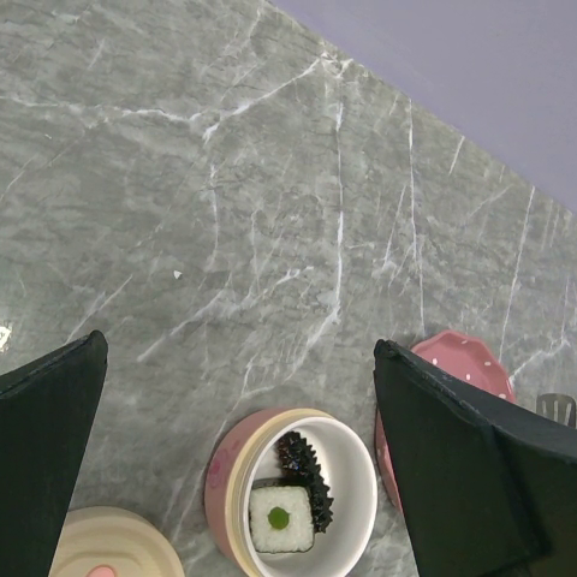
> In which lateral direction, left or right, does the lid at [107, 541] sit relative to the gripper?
left
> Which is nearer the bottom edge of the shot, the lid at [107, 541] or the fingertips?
the lid at [107, 541]
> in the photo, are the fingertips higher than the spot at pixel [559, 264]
no
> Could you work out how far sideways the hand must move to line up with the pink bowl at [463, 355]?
21.2 centimeters to the right
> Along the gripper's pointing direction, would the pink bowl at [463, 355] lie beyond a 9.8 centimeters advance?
yes
